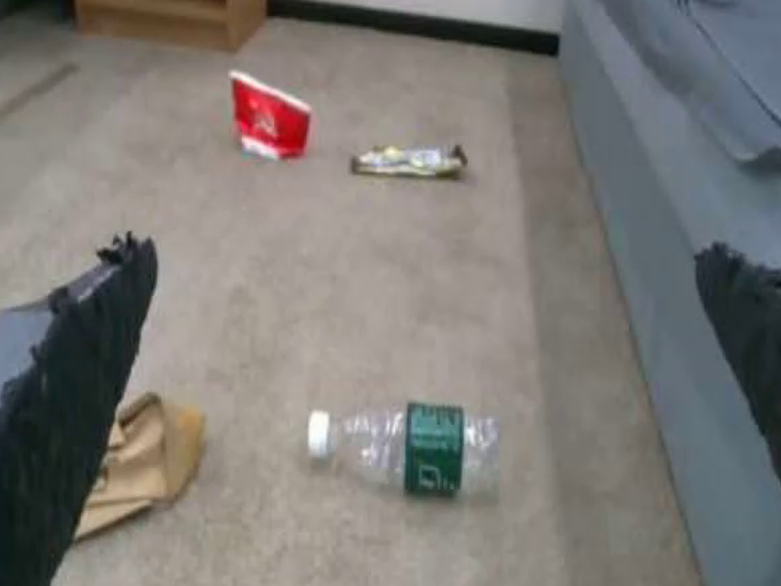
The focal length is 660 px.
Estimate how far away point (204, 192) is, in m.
1.025
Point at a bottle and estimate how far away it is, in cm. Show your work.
Location: (426, 449)
Endpoints: (309, 446), (497, 452)
Size in pixels = sqrt((497 - 309)^2 + (452 - 446)^2) = 188 px
Physical size ≈ 17.2 cm
Depth = focal length * physical size / size in pixels = 660 * 17.2 / 188 = 60.4 cm
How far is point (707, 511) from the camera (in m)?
0.557
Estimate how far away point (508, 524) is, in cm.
59.3
